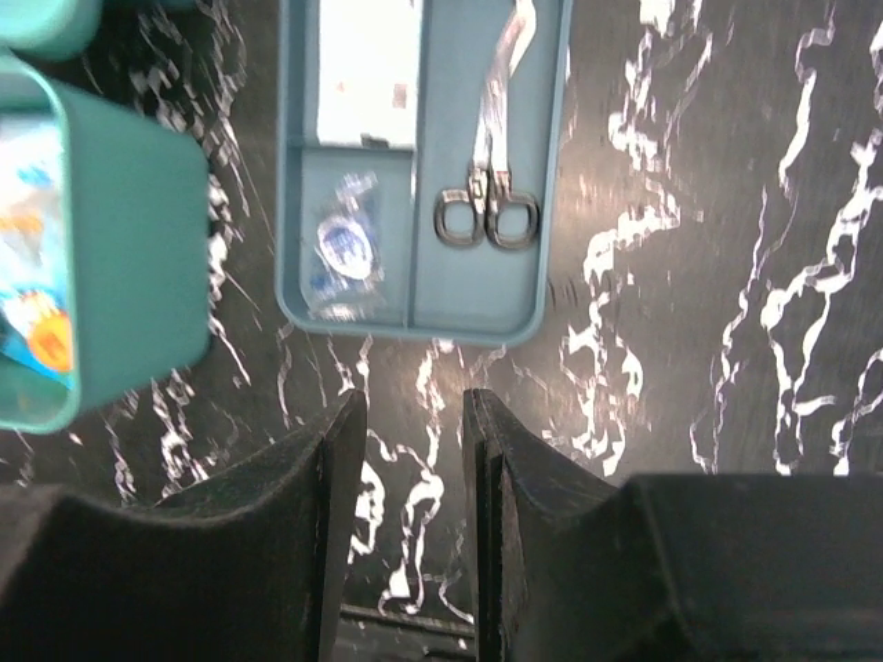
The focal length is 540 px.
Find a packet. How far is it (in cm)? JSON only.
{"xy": [37, 213], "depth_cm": 28.8}
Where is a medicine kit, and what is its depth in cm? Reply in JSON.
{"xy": [102, 186], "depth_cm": 24.4}
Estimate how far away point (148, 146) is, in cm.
27.7
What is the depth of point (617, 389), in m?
0.34
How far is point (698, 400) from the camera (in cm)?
33.2
